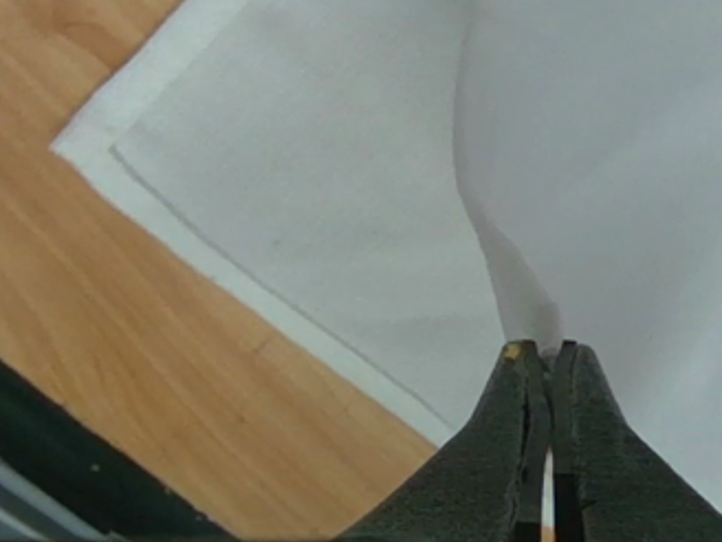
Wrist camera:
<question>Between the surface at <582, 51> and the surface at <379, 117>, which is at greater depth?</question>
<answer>The surface at <379, 117>, it's more distant.</answer>
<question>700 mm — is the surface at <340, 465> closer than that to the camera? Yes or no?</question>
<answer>yes</answer>
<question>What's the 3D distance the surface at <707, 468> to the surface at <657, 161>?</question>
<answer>Just about 94 mm.</answer>
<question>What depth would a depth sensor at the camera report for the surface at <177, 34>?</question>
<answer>Looks like 229 mm.</answer>
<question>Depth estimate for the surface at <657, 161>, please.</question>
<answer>Somewhere near 216 mm.</answer>
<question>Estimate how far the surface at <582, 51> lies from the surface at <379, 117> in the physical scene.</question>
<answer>roughly 57 mm</answer>
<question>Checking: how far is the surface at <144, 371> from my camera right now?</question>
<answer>Roughly 280 mm.</answer>
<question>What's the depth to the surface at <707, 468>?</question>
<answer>It's about 255 mm away.</answer>
